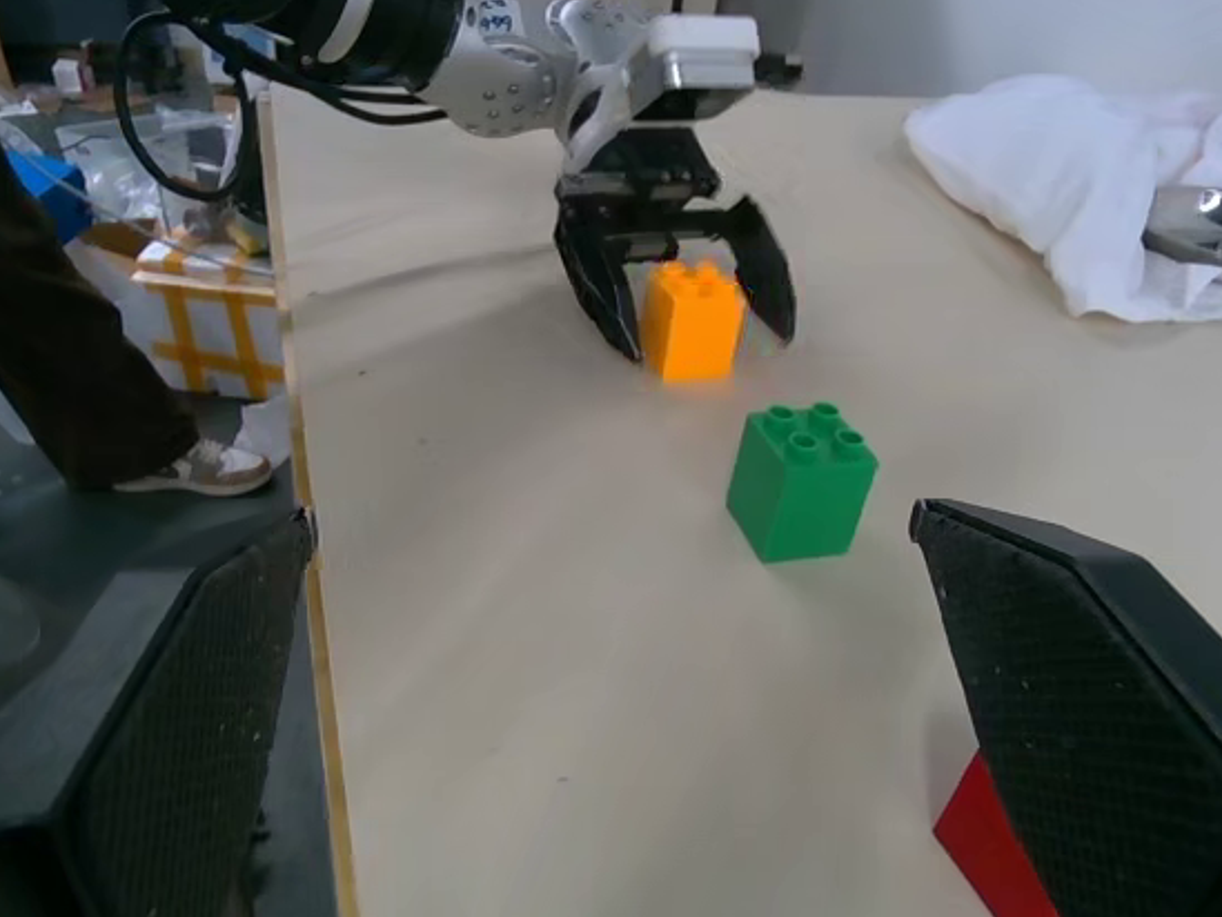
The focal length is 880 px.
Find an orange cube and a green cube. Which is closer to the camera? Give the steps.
Orange cube: at (695, 319), depth ≈ 35.4 cm
Green cube: at (802, 481), depth ≈ 26.3 cm
Compare the depths: 26.3 < 35.4
Answer: green cube
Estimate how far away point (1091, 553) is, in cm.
7.8
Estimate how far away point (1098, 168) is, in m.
0.50
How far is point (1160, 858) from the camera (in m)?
0.06
